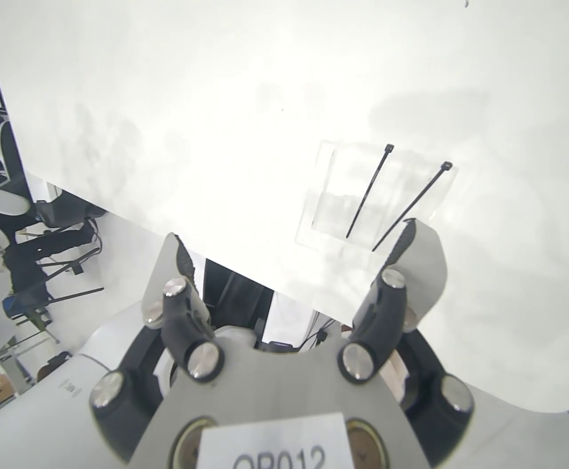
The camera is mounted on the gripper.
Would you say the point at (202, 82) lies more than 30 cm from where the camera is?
No

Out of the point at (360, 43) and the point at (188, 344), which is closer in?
The point at (188, 344)

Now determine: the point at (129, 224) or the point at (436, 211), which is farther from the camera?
The point at (129, 224)

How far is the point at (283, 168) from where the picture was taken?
21.5 cm

